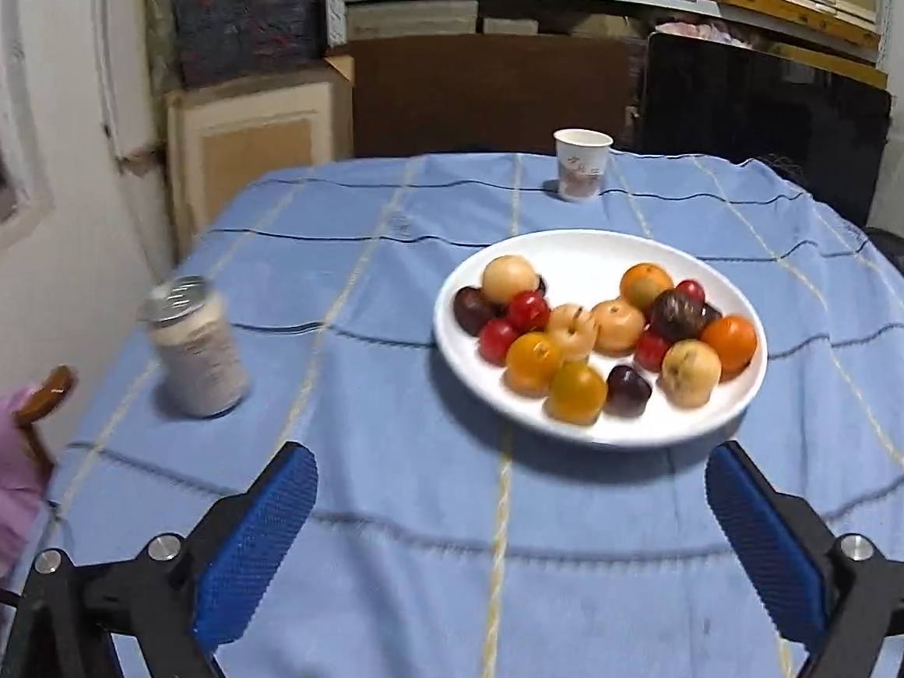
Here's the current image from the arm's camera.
For the white paper cup, the width is 61 millimeters.
The distance separating the white plate at pixel x=584, y=267 and the red tomato at pixel x=527, y=309 is roughly 128 millimeters.
Of the white plate and the red tomato at pixel x=527, y=309, the one nearer the lens is the red tomato.
